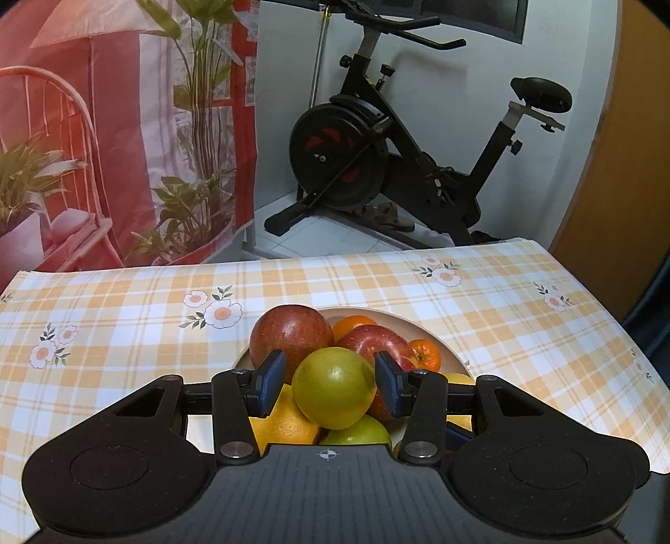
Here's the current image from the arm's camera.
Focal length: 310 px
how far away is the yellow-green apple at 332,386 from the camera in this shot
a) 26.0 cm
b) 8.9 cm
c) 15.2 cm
c

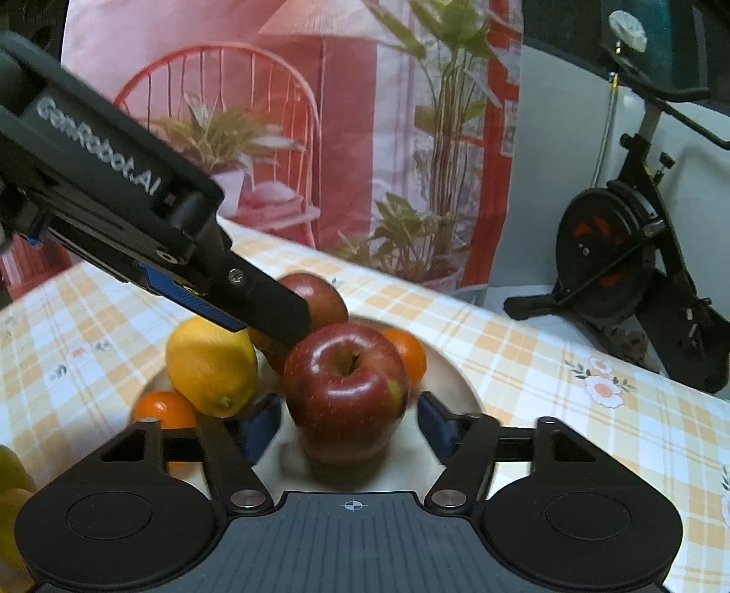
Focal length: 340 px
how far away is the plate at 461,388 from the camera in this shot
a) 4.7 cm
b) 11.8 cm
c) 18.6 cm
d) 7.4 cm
c

